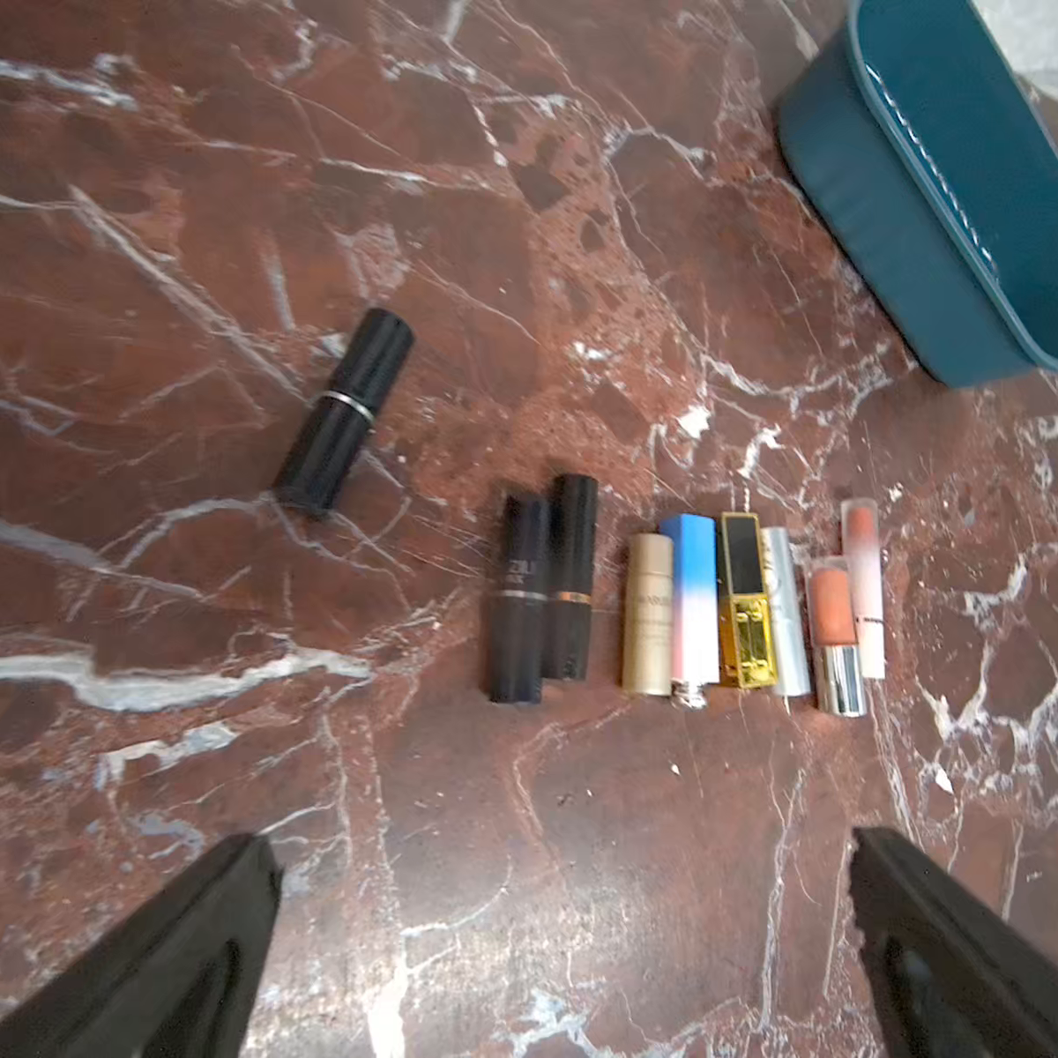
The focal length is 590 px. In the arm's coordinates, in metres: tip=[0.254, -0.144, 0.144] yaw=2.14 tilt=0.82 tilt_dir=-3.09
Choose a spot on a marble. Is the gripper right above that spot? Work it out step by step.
Marble: pixel (65, 222)
Where the gripper would land: (383, 757)
Offset right in the image ≈ -0.113 m
Offset up in the image ≈ 0.163 m
Image right, in the arm's axes = (cos(yaw), sin(yaw)) = (cos(2.14), sin(2.14)) = (-0.539, 0.842)
Image up, in the arm's axes = (-sin(yaw), cos(yaw)) = (-0.842, -0.539)
Move = offset right × image right + offset up × image up = -0.113 × (-0.539, 0.842) + 0.163 × (-0.842, -0.539) = (-0.076, -0.183) m
New position = tip + move = (0.254, -0.144) + (-0.076, -0.183) = (0.178, -0.327) m
Distance to move = √((-0.076)² + (-0.183)²) = 0.198 m
Lined up (within 0.02 m)? 0.198 ≥ 0.02, so no
